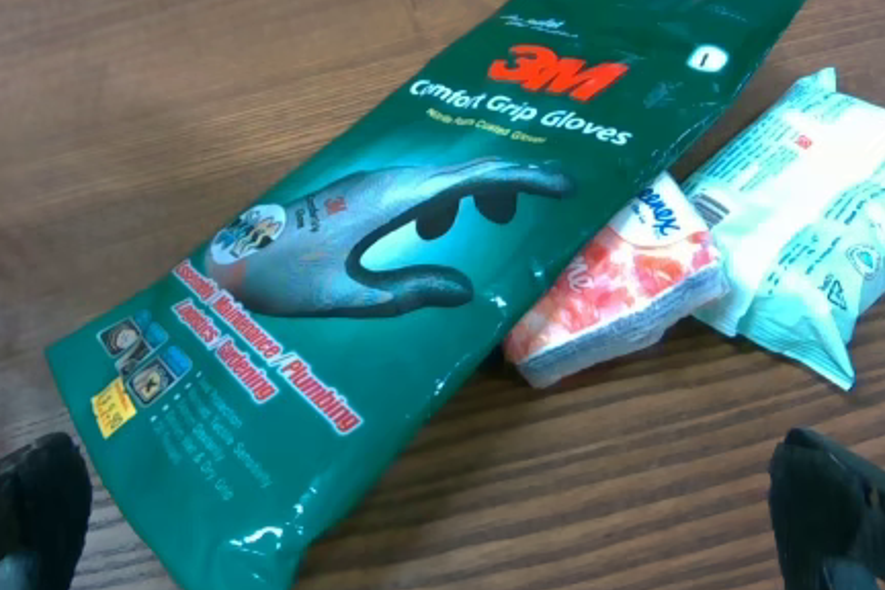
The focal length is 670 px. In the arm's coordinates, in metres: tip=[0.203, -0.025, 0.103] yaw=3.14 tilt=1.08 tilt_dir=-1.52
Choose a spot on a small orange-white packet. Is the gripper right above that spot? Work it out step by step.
Small orange-white packet: at (625, 281)
Going straight down, the gripper lands at: (472, 587)
Error right in the image ~ 0.050 m
Error up in the image ~ 0.078 m
Image right, in the arm's axes = (cos(yaw), sin(yaw)) = (cos(3.14), sin(3.14)) = (-1.000, 0.002)
Image up, in the arm's axes = (-sin(yaw), cos(yaw)) = (-0.002, -1.000)
Move = error right * image right + error up * image up = 0.050 * (-1.000, 0.002) + 0.078 * (-0.002, -1.000) = (-0.050, -0.078) m
Goal = tip + move = (0.203, -0.025) + (-0.050, -0.078) = (0.153, -0.103) m
Length of the move = sqrt((-0.050)**2 + (-0.078)**2) = 0.093 m
Lined up (within 0.02 m)? 0.093 >= 0.02, so no
